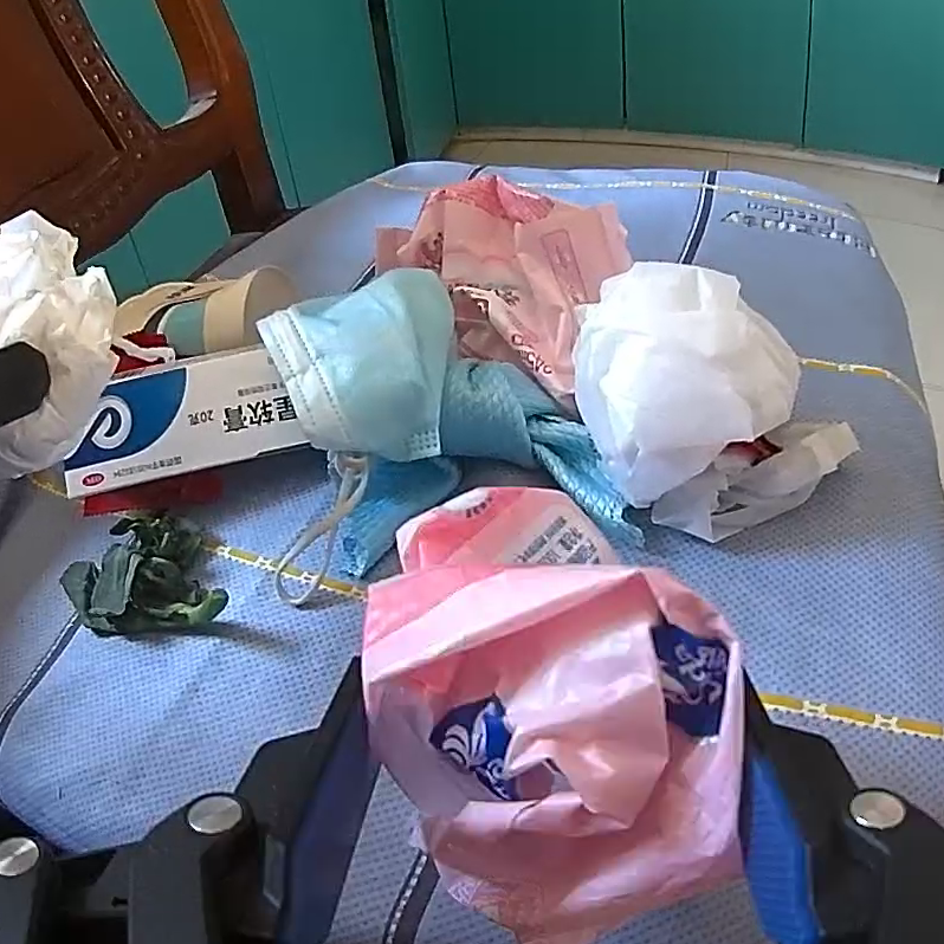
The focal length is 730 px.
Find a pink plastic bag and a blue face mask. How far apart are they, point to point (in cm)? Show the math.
Pink plastic bag: pixel (557, 716), depth ~ 9.4 cm
Blue face mask: pixel (360, 359), depth ~ 21.3 cm
Offset across the image ~ 9.1 cm
Depth offset = 21.3 - 9.4 = 11.9 cm
Total distance = sqrt(offset across the image**2 + depth offset**2) = sqrt(9.1**2 + 11.9**2) = 15.0 cm
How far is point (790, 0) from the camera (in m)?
1.257
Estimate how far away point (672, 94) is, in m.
1.496
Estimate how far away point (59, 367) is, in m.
0.150
